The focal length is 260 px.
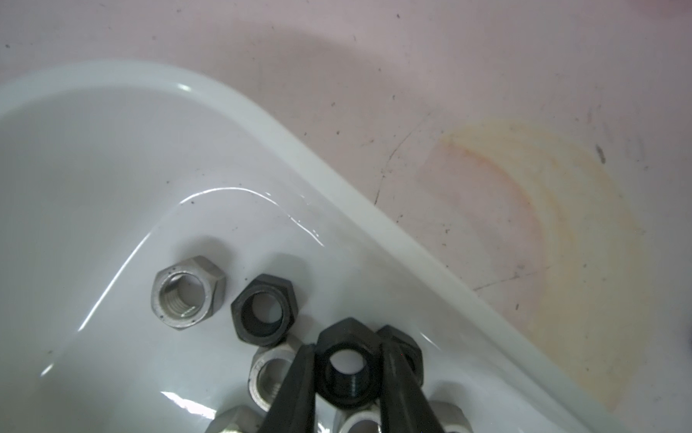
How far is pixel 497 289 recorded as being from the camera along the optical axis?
12.5 cm

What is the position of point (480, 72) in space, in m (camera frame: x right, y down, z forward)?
(0.068, -0.068, 0.130)

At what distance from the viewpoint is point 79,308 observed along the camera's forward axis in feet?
0.352

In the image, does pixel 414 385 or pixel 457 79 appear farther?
pixel 457 79

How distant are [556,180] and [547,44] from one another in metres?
0.067

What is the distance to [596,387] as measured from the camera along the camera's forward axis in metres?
0.127

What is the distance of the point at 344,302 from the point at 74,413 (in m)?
0.118

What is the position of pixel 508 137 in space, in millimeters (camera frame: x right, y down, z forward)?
(81, -37, 129)

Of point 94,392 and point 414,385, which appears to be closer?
point 414,385

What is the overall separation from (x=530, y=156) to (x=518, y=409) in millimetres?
112

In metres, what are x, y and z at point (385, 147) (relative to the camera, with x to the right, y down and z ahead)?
(0.019, -0.031, 0.123)

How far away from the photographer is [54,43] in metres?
0.114

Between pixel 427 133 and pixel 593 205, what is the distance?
9.2cm

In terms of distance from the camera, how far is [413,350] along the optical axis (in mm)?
106

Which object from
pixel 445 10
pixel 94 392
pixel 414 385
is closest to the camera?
pixel 414 385

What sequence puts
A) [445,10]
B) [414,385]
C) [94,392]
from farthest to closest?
[445,10] > [94,392] > [414,385]

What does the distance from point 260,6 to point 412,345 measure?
0.523 ft

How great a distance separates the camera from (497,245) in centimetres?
12.6

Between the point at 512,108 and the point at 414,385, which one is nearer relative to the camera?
the point at 414,385

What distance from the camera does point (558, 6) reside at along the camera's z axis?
13.6cm

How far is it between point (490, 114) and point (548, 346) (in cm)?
10.9

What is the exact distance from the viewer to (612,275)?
0.428 feet

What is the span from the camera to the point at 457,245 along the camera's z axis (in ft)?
0.406
